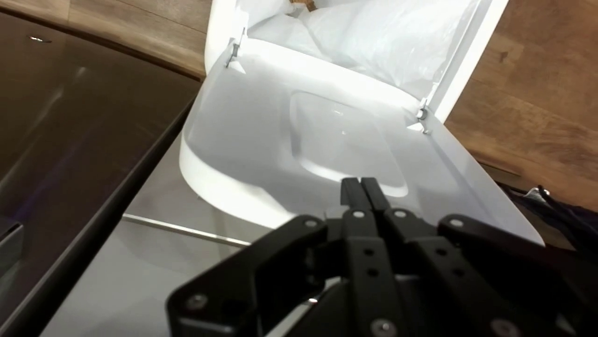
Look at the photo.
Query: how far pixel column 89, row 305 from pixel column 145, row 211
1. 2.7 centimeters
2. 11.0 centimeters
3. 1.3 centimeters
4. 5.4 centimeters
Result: 2
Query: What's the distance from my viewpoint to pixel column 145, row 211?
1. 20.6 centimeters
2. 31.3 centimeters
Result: 2
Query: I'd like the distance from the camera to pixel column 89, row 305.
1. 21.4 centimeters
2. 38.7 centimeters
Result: 1
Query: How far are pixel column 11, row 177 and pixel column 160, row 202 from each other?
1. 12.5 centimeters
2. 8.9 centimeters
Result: 1
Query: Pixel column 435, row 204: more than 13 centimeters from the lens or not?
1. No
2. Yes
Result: 2
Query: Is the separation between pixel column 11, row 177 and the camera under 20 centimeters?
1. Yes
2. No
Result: 2
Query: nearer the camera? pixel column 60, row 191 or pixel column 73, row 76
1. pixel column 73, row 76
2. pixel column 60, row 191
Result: 2
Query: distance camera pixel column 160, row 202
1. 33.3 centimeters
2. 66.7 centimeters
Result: 1
